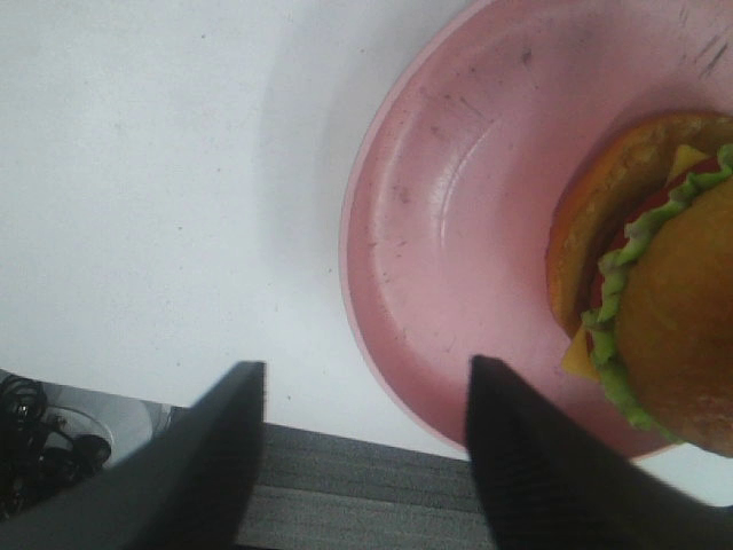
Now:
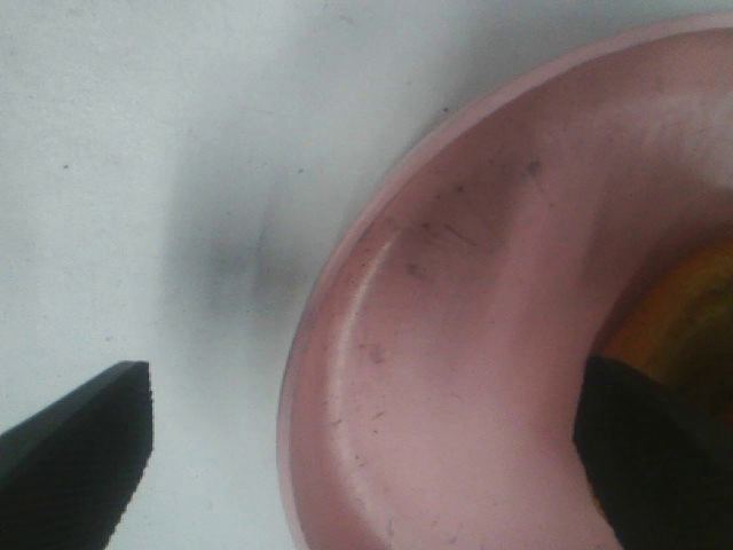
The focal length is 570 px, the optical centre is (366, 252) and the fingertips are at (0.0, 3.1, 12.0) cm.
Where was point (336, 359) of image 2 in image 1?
[377, 194]
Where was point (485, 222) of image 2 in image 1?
[489, 98]
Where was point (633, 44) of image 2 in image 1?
out of view
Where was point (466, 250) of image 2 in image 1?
[475, 118]
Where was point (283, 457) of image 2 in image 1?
[343, 265]
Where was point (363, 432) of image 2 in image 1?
[391, 255]
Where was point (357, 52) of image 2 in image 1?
out of view
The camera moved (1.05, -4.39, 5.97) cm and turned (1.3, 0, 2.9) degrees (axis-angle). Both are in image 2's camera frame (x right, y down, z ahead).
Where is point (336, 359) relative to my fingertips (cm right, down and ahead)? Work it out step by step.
Match in image 1: (377, 194)
Lens distortion: small
Without the rotation = (377, 194) rotated by (-1.3, 0, -2.9) degrees = (374, 207)
Parallax in y = 207 - 359 = -152 px
Pixels from centre = 207 - 252 = -45 px
Depth = (focal length * move down - pixels from centre * move ahead) / parallax = (570 * (-4.39) - (-45) * 5.97) / (-152) = (-2502.3 - (-268.65)) / (-152) = -2233.65 / (-152) = 14.7 cm
Right of the camera = (x - centre x) * depth / focal length = (336 - 366) * 14.7 / 570 = -0.8 cm
Down from the camera = (y - centre y) * depth / focal length = (359 - 252) * 14.7 / 570 = 2.8 cm
From the fingertips = (right, down, depth) - fingertips = (-0.8, 2.8, 14.7) - (0.0, 3.1, 12.0) = (-0.8, -0.3, 2.7) cm
Between the fingers? no
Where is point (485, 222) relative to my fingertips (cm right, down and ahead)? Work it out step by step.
Match in image 1: (489, 98)
Lens distortion: small
Without the rotation = (489, 98) rotated by (-1.3, 0, -2.9) degrees = (481, 106)
Parallax in y = 106 - 222 = -116 px
Pixels from centre = 106 - 252 = -146 px
Depth = (focal length * move down - pixels from centre * move ahead) / parallax = (570 * (-4.39) - (-146) * 5.97) / (-116) = (-2502.3 - (-871.62)) / (-116) = -1630.68 / (-116) = 14.1 cm
Right of the camera = (x - centre x) * depth / focal length = (485 - 366) * 14.1 / 570 = 2.9 cm
Down from the camera = (y - centre y) * depth / focal length = (222 - 252) * 14.1 / 570 = -0.7 cm
From the fingertips = (right, down, depth) - fingertips = (2.9, -0.7, 14.1) - (0.0, 3.1, 12.0) = (2.9, -3.8, 2.1) cm
Between the fingers? no
